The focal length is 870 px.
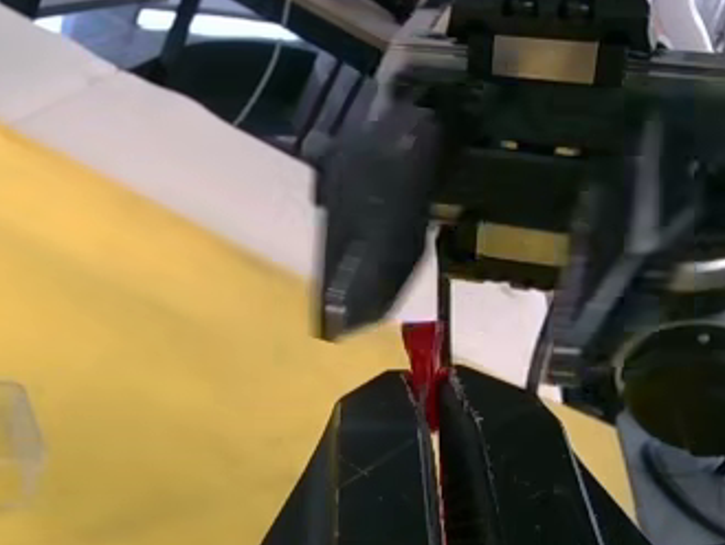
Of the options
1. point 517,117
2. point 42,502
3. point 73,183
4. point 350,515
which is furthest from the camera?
point 73,183

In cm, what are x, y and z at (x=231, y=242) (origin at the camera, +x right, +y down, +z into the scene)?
(-7.7, -1.7, 51.2)

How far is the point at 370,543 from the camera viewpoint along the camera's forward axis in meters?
0.064

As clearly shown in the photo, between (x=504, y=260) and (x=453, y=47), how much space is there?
4.3 cm

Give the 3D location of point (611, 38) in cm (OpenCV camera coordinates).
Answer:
(4.2, -4.0, 15.0)

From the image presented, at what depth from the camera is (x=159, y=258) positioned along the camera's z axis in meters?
0.458

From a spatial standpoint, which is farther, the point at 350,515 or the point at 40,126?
the point at 40,126

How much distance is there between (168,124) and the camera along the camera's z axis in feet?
2.132

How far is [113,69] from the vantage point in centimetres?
70.2

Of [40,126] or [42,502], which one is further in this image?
[40,126]

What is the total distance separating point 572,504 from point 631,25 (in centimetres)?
10.2

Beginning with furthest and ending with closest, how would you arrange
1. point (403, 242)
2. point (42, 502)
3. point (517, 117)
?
1. point (42, 502)
2. point (517, 117)
3. point (403, 242)

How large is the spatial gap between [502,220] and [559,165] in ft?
0.052

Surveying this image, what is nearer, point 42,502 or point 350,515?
point 350,515

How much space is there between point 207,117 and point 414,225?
598 mm

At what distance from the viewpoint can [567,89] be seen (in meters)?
0.154

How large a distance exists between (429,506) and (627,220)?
73 mm

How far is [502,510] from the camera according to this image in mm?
68

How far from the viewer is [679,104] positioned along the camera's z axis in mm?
148

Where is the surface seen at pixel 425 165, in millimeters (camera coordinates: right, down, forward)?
(10, -17, 144)

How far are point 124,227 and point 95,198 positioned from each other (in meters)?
0.031

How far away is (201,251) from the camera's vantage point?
1.595 ft

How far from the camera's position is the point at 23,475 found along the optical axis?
0.944 ft
